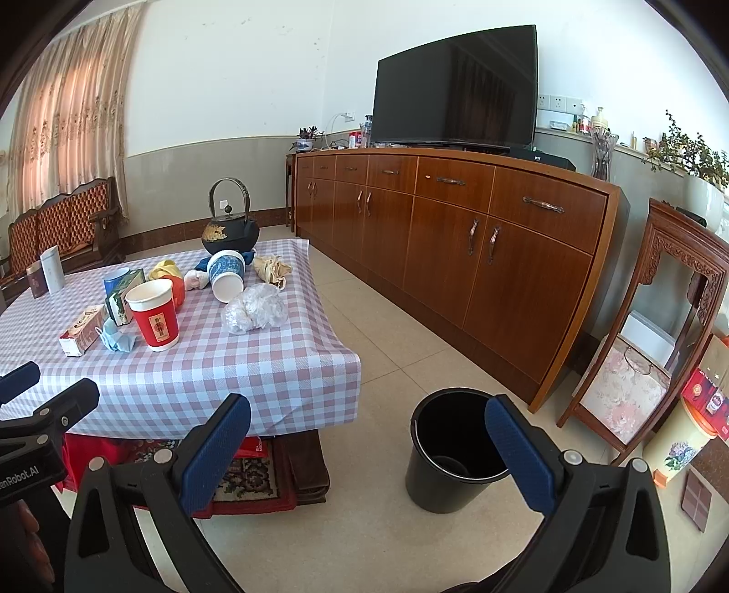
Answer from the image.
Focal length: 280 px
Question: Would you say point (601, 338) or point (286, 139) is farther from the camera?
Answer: point (286, 139)

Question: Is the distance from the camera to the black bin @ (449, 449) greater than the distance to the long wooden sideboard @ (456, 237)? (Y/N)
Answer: N

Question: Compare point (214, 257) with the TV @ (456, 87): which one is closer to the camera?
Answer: point (214, 257)

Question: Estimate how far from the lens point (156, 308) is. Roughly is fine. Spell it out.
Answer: eleven inches

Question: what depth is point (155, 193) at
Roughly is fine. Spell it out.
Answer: seventy-six inches

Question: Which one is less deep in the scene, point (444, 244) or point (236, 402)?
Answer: point (236, 402)

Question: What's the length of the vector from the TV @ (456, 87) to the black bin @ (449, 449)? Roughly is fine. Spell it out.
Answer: sixty inches

